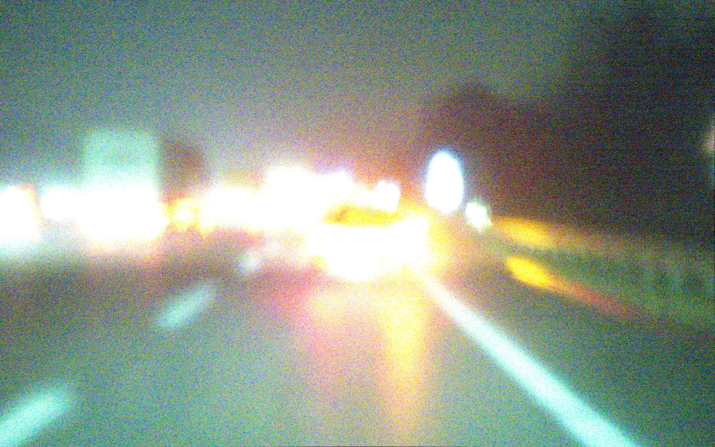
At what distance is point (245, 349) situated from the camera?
12913mm

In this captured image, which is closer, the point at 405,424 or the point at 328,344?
the point at 405,424

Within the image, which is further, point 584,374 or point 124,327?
point 124,327

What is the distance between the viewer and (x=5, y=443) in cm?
794

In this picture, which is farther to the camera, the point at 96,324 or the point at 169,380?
the point at 96,324

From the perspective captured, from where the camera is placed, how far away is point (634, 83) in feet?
58.5

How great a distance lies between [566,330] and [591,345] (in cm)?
171

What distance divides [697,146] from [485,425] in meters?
9.88

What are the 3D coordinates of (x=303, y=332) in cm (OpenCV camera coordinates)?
(-61, 132, 1505)

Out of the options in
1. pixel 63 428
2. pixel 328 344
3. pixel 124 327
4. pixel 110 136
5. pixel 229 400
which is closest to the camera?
pixel 63 428

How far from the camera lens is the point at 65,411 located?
30.4ft

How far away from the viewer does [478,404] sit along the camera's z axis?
968 cm

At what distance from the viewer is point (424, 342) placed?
1346cm

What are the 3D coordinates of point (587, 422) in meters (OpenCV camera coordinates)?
(1.63, 1.42, 8.96)

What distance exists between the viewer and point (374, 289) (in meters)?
20.4

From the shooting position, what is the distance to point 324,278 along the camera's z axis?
20492 mm

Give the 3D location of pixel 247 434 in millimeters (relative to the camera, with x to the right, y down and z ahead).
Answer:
(-696, 1384, 8236)

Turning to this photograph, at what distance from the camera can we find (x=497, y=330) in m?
14.9

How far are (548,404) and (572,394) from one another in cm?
21

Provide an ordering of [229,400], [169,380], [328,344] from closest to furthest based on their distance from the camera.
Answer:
[229,400]
[169,380]
[328,344]

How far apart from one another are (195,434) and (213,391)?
1.88 m

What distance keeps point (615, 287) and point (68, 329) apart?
35.5ft

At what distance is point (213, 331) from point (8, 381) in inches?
180
